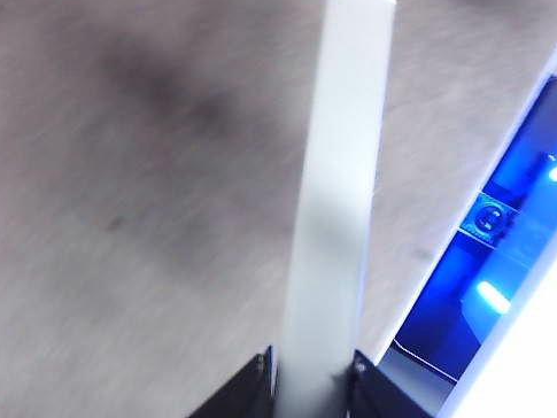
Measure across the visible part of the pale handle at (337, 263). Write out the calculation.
True span ≈ 1.7 cm
Endpoints: (290, 258), (365, 266)
Apparent span = √((365 − 290)² + (266 − 258)²) = 75 px
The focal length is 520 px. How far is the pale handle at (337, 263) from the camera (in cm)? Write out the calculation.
Depth = focal length × true span / apparent span = 520 × 1.7 / 75 = 11.8 cm
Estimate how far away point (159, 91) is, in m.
0.26
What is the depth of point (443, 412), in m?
0.28
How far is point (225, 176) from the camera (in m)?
0.26
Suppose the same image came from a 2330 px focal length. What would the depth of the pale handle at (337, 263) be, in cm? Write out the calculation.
Depth = focal length × true span / apparent span = 2330 × 1.7 / 75 = 52.8 cm
